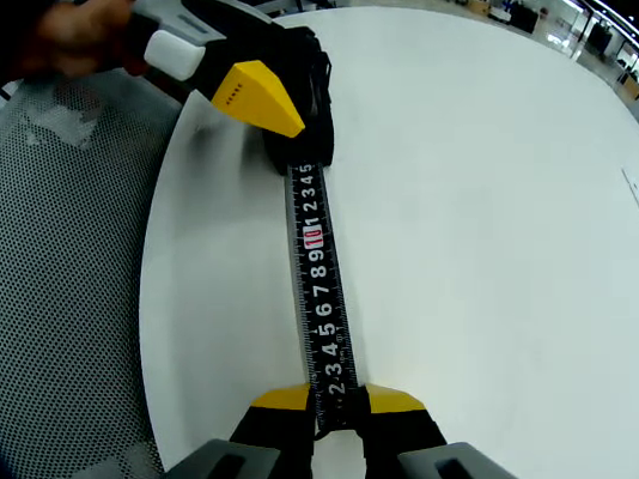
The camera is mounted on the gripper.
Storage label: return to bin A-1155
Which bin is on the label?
Bin A-1155
Tell me how far into the scene the point at (486, 311) sits, measured from the camera. Report lengths in m. Roughly is fine. Digits only.
0.12
What distance is the blade at (312, 271) from the camera at? Report lengths in m. Roughly is fine. Digits only.
0.13
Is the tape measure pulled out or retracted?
Pulled out
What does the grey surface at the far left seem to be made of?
It seems to be made of a woven mesh material.
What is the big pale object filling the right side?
A white table
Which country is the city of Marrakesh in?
Marrakesh is in Morocco.
Let me know the depth of the point at (350, 122). Report lengths in m. Roughly is fine. Digits only.
0.19
